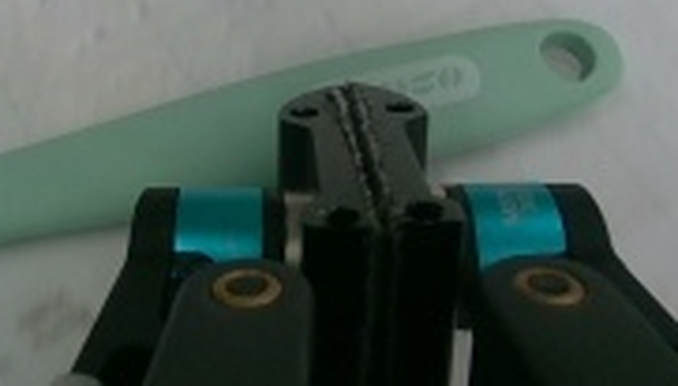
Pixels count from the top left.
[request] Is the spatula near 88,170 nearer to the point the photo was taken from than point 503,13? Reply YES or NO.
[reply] YES.
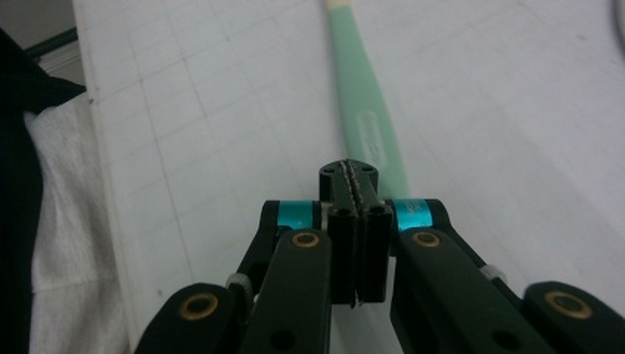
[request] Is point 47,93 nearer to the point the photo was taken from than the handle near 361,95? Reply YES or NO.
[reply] NO.
